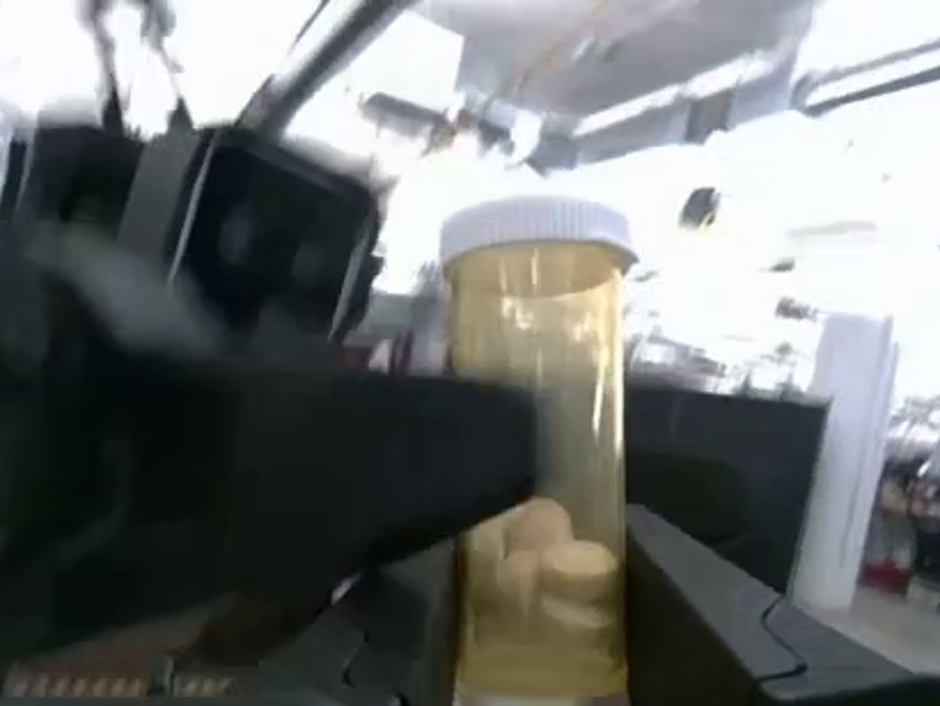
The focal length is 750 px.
Operator: camera image wise should i go up or down to be aiming at the pale yellow bottle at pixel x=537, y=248
Robot: Up.
